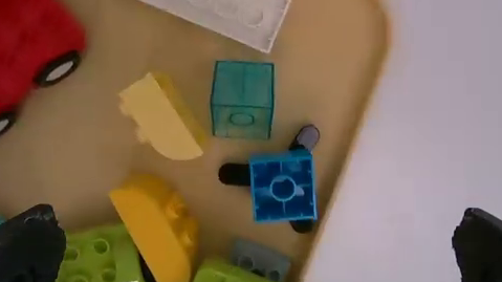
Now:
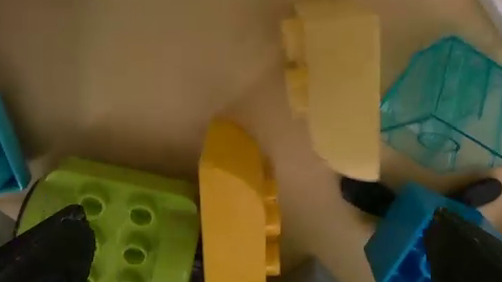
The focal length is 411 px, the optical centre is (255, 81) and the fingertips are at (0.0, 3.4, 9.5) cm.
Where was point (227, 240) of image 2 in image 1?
[147, 233]
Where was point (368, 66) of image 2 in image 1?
[161, 101]
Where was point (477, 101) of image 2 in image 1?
[242, 85]
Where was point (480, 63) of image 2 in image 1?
[239, 66]
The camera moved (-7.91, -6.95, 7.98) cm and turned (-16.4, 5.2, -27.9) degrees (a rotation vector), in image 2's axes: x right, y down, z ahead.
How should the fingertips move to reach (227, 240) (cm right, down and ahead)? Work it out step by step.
Same point in image 1: (147, 233)
Lens distortion: small
Without the rotation = (147, 233) rotated by (16.4, -5.2, 27.9) degrees = (82, 41)
Disparity in y = 41 − 240 = -199 px
Pixels from centre = 41 − 81 = -40 px
Depth = (focal length × move down − pixels from centre × move ahead) ÷ disparity = (411 × (-6.95) − (-40) × 7.98) ÷ (-199) = (-2856.45 − (-319.2)) ÷ (-199) = -2537.25 ÷ (-199) = 12.8 cm
Right of the camera = (x − centre x) × depth ÷ focal length = (227 − 255) × 12.8 ÷ 411 = -0.9 cm
Down from the camera = (y − centre y) × depth ÷ focal length = (240 − 81) × 12.8 ÷ 411 = 5.0 cm
Offset = (right, down, depth) − fingertips = (-0.9, 5.0, 12.8) − (0.0, 3.4, 9.5) = (-0.9, 1.6, 3.3) cm
Would the fingertips close on that exact spot? no
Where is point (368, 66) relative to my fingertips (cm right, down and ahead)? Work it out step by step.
Same point in image 1: (161, 101)
Lens distortion: small
Without the rotation = (161, 101) rotated by (16.4, -5.2, 27.9) degrees = (148, -75)
Disparity in x = 148 − 368 = -220 px
Pixels from centre = 148 − 255 = -107 px
Depth = (focal length × move right − pixels from centre × move ahead) ÷ disparity = (411 × (-7.91) − (-107) × 7.98) ÷ (-220) = (-3251.01 − (-853.86)) ÷ (-220) = -2397.15 ÷ (-220) = 10.9 cm
Right of the camera = (x − centre x) × depth ÷ focal length = (368 − 255) × 10.9 ÷ 411 = 3.0 cm
Down from the camera = (y − centre y) × depth ÷ focal length = (66 − 81) × 10.9 ÷ 411 = -0.4 cm
Offset = (right, down, depth) − fingertips = (3.0, -0.4, 10.9) − (0.0, 3.4, 9.5) = (3.0, -3.8, 1.4) cm
Would the fingertips close on that exact spot? no
